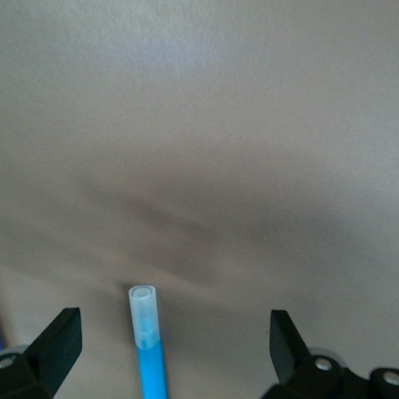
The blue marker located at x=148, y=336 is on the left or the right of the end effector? It's left for the blue marker located at x=148, y=336.
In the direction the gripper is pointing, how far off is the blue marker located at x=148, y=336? Close to 2.5 cm.
